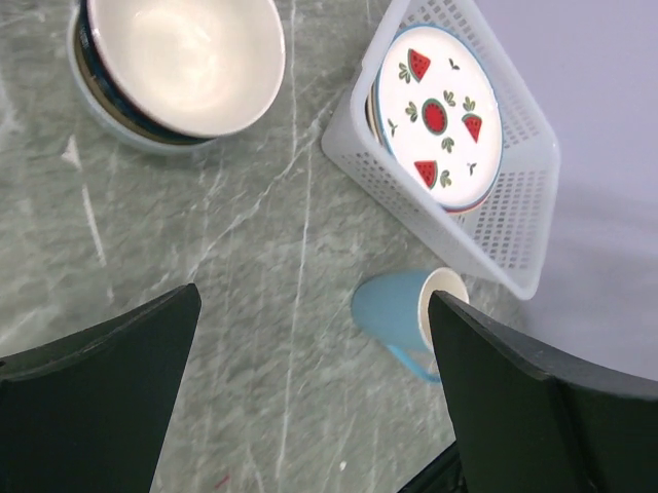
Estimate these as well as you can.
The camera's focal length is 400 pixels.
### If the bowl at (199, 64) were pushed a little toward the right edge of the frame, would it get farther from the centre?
No

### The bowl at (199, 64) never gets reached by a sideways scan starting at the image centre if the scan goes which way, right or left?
Right

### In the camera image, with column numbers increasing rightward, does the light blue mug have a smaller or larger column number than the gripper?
Larger

